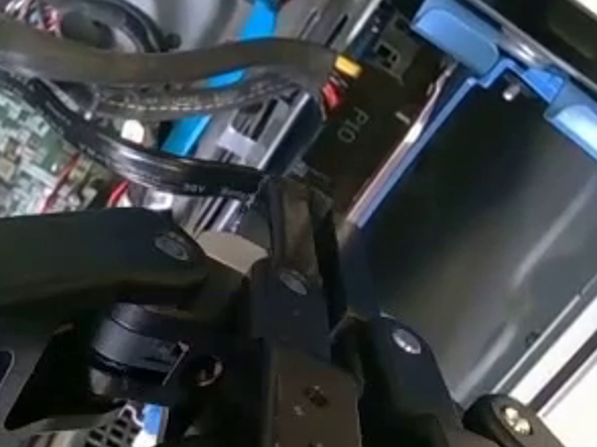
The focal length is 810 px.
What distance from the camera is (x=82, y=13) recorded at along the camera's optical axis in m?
0.283

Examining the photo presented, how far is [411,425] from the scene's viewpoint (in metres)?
0.101

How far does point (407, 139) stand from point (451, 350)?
0.214 feet

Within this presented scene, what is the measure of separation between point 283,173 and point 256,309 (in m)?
0.060

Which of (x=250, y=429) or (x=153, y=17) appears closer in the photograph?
(x=250, y=429)

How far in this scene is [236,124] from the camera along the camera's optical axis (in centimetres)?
21.2

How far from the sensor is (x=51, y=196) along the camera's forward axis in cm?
30.6

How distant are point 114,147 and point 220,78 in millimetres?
25

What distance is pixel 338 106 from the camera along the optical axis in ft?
0.512

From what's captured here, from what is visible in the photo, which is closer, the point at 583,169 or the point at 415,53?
the point at 415,53

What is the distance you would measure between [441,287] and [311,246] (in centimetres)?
10.7

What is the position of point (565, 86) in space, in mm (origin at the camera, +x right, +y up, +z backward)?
(51, 26, -157)

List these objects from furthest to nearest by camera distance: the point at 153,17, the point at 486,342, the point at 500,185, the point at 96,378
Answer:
1. the point at 153,17
2. the point at 500,185
3. the point at 486,342
4. the point at 96,378

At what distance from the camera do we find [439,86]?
164 millimetres

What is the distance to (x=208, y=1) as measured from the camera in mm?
295

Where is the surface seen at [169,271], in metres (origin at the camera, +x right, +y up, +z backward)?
(-0.017, -0.006, -0.105)

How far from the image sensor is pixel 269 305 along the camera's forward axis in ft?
0.355

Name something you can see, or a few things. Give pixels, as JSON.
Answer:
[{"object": "flat black cables", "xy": [94, 70]}]
